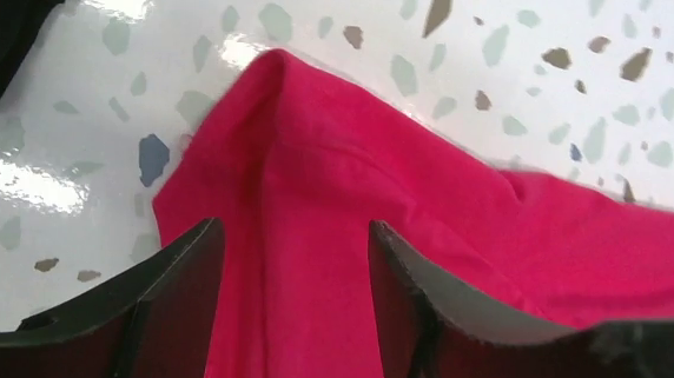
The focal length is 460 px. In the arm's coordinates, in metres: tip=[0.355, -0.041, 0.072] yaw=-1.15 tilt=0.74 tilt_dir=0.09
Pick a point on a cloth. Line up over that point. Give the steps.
Cloth: at (301, 157)
Going straight down, the gripper lands at: (264, 193)
Offset right in the picture: about 0.015 m
Offset up in the picture: about 0.015 m
Picture right, in the arm's axes = (cos(yaw), sin(yaw)) = (cos(-1.15), sin(-1.15)) = (0.408, -0.913)
Picture up, in the arm's axes = (-sin(yaw), cos(yaw)) = (0.913, 0.408)
Move = offset right * picture right + offset up * picture up = 0.015 * (0.408, -0.913) + 0.015 * (0.913, 0.408) = (0.020, -0.008) m
New position = tip + move = (0.355, -0.041) + (0.020, -0.008) = (0.375, -0.049) m
Length of the move = sqrt(0.020^2 + (-0.008)^2) = 0.022 m
Lined up before the move (within 0.02 m)? 0.022 >= 0.02, so no
